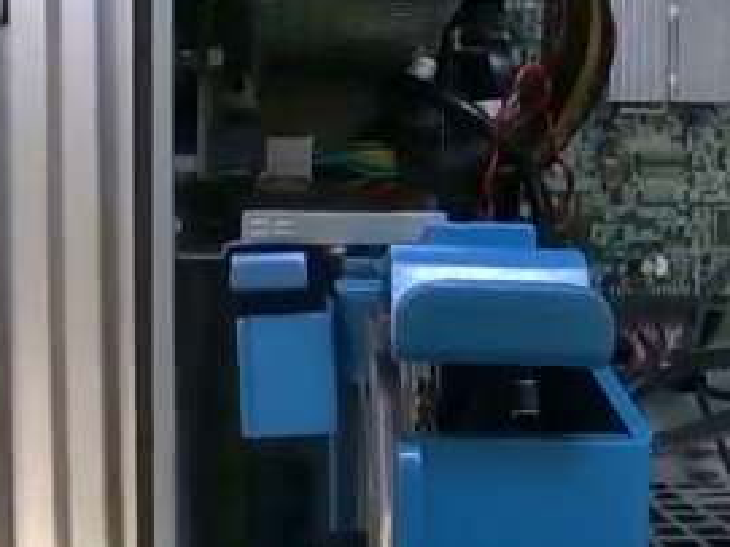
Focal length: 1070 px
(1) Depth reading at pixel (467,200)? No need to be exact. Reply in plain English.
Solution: Pixel (467,200) is at a depth of 0.31 meters.
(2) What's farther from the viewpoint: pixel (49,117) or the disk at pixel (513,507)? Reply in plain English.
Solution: Of the pair pixel (49,117) and the disk at pixel (513,507), the one farther out is pixel (49,117).
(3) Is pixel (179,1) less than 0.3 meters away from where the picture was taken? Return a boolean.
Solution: True
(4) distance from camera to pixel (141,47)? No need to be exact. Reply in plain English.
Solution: The camera sees pixel (141,47) at a depth of 0.21 meters.
